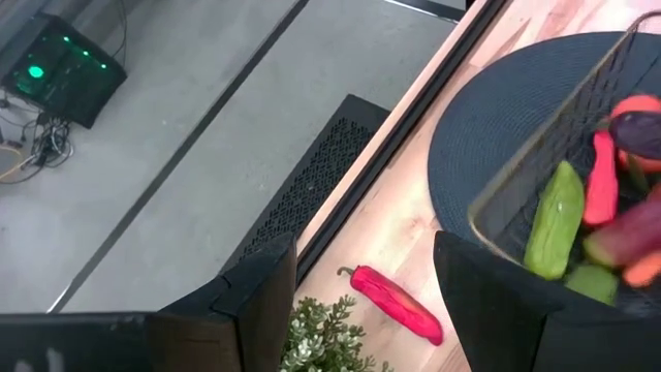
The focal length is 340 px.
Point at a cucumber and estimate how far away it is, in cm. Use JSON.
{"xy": [559, 215], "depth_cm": 35.5}
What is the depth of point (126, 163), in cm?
197.5
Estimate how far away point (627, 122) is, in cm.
33.8
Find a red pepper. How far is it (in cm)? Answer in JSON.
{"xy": [370, 283], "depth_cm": 40.0}
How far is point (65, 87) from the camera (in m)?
2.094
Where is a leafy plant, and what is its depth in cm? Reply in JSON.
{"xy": [322, 347], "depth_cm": 28.2}
